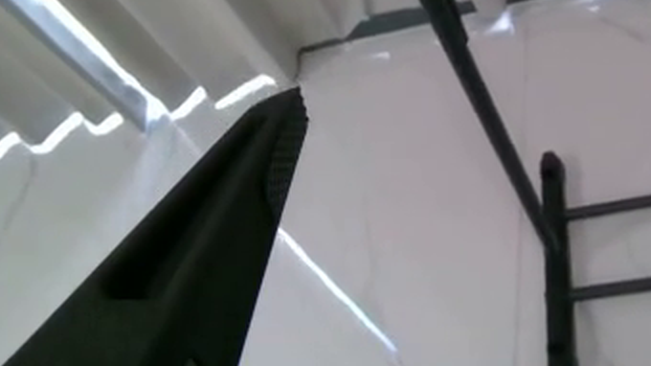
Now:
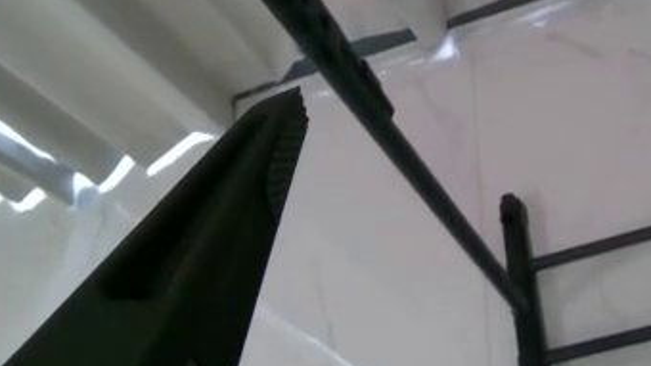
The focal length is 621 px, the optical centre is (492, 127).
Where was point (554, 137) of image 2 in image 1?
[597, 107]
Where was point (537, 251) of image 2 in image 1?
[571, 204]
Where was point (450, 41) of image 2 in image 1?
[507, 15]
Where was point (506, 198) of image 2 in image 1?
[547, 155]
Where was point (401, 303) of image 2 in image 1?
[441, 239]
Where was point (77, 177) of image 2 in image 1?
[152, 104]
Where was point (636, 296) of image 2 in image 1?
out of view
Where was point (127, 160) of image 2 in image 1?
[200, 91]
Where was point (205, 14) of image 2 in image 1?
out of view
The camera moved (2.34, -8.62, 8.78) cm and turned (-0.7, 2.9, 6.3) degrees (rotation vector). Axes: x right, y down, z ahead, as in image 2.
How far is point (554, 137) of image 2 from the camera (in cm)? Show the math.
In image 1: (597, 107)
Lens distortion: small
Without the rotation = (597, 107) rotated by (0.7, -2.9, -6.3) degrees = (562, 90)
Shift in y = 90 - 137 = -47 px
Pixels from centre = 90 - 127 = -37 px
Depth = (focal length × move down - pixels from centre × move ahead) / shift = (621 × (-8.62) - (-37) × 8.78) / (-47) = (-5353.02 - (-324.86)) / (-47) = -5028.16 / (-47) = 107.0 cm
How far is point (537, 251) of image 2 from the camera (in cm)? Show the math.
In image 1: (571, 204)
Lens distortion: small
Without the rotation = (571, 204) rotated by (0.7, -2.9, -6.3) degrees = (547, 189)
Shift in y = 189 - 251 = -62 px
Pixels from centre = 189 - 127 = 62 px
Depth = (focal length × move down - pixels from centre × move ahead) / shift = (621 × (-8.62) - 62 × 8.78) / (-62) = (-5353.02 - 544.36) / (-62) = -5897.38 / (-62) = 95.1 cm
